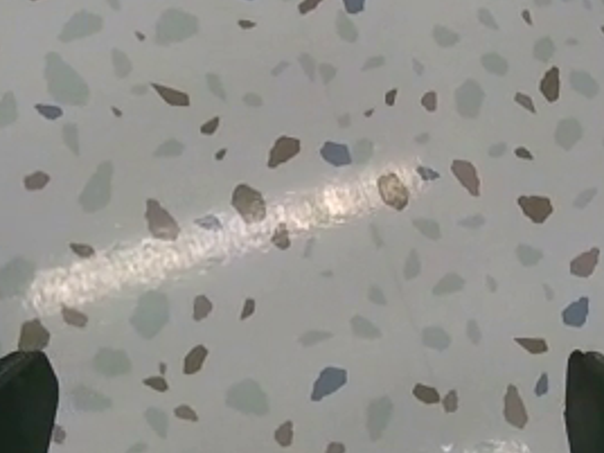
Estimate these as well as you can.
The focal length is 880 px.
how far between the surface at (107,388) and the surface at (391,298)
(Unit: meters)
0.134
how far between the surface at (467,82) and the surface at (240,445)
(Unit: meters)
0.212
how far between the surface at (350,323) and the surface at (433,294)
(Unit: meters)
0.045
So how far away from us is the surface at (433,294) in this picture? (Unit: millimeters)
420
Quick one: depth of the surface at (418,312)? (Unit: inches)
16.4
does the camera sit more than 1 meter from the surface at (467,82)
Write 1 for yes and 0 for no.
0
